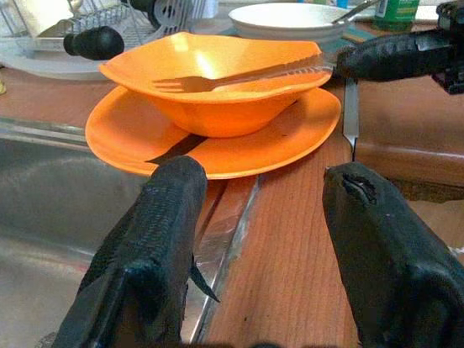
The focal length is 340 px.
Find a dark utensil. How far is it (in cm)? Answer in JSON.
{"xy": [100, 43], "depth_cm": 42.2}
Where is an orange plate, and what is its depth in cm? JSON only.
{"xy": [129, 134], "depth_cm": 27.8}
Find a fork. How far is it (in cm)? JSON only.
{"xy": [192, 83], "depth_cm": 34.2}
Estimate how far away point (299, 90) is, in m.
0.22
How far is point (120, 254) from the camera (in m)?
0.06
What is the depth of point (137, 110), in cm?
31.4
